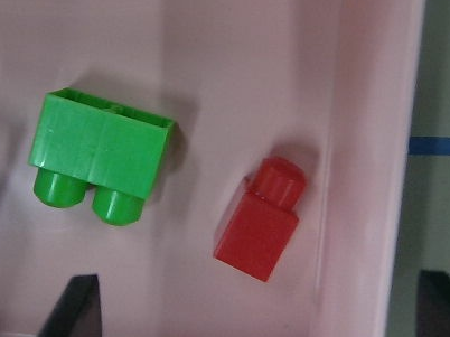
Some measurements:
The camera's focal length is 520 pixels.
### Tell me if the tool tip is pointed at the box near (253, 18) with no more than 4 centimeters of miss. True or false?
False

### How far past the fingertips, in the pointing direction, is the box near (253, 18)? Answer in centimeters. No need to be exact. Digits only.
13

